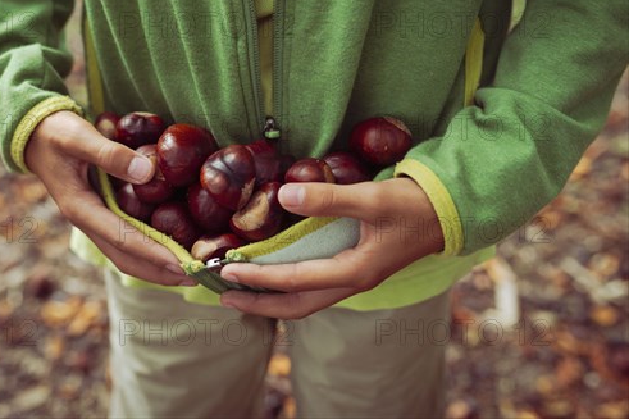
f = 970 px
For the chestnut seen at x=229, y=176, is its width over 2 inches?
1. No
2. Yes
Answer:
1. No
